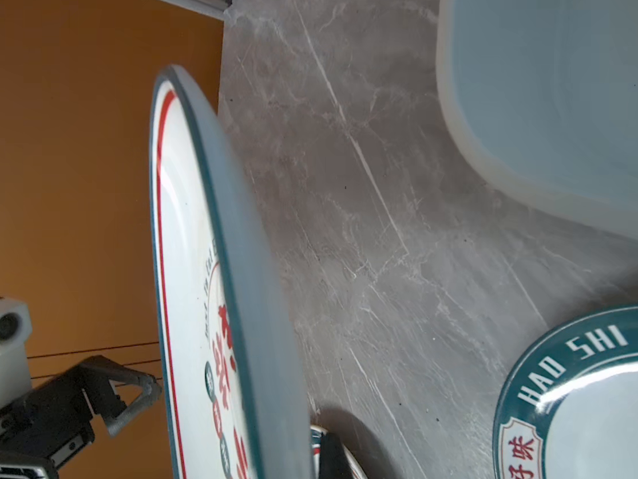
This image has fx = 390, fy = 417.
What distance separates point <609, 130> from the camera?
Point <609, 130> sits about 0.198 meters away.
I want to know how far point <214, 38> is from the camera.
Close to 0.716 meters.
How far is point <186, 40> from me, looking through this camera?
About 0.691 meters.
Point <503, 208> is how far from point <373, 427>?
It comes to 0.212 meters.
If you stretched a string from point <481, 102> straight to point <186, 40>, how long would it be?
0.664 meters
Guess how far point <373, 427> is from the lens.
Estimated at 0.350 meters.
